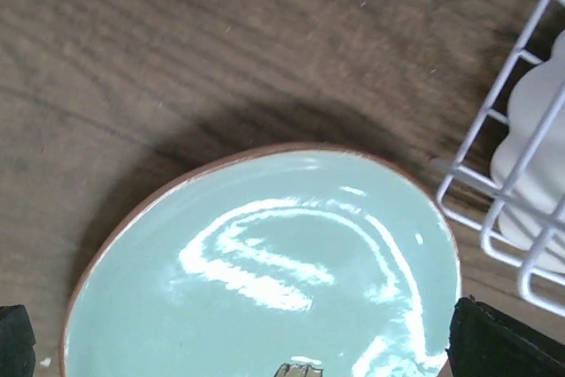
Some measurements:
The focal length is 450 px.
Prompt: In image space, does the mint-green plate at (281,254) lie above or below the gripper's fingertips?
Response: above

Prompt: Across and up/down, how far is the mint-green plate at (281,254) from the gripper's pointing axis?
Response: right 0.8 inches and down 2.3 inches

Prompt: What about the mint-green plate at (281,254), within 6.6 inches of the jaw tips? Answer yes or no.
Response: yes

